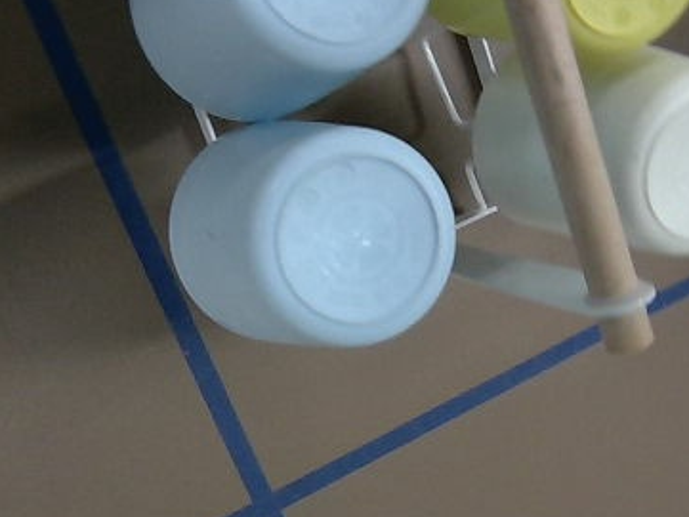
Would you say the spot at pixel x=149, y=336 lies more than 30 inches from where the camera is? (Y/N)
N
Estimate, in the real 3D scene, the distance from the spot at pixel x=357, y=10 to the spot at pixel x=123, y=180. Report lengths in inches.
6.8 inches
closer one? the spot at pixel x=277, y=439 / the spot at pixel x=636, y=411
The spot at pixel x=277, y=439
Judging from the image, how far is the spot at pixel x=636, y=411 from the spot at pixel x=27, y=186 (inches)?
12.4 inches
what depth is the spot at pixel x=315, y=218 at
Report lengths in inches.
8.7 inches
Need depth of the spot at pixel x=27, y=186 from the camera. Report lengths in inches.
13.8 inches
What's the range from the camera to the spot at pixel x=123, y=180 (inches)?
14.2 inches
